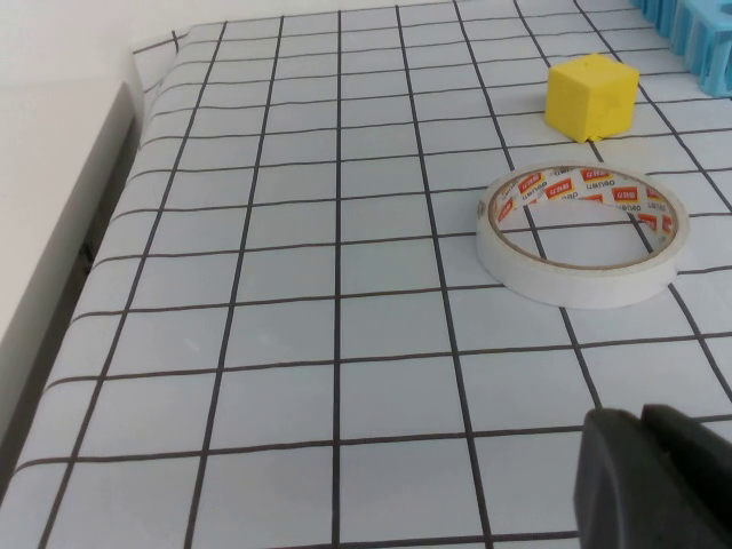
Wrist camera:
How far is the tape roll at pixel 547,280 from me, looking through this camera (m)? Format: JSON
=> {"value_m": 0.315}
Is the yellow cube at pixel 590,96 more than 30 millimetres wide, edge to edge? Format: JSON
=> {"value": true}
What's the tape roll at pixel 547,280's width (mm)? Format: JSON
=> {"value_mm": 95}
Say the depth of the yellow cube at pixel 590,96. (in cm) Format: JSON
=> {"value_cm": 40.9}
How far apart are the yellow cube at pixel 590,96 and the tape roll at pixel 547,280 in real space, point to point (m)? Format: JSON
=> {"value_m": 0.151}
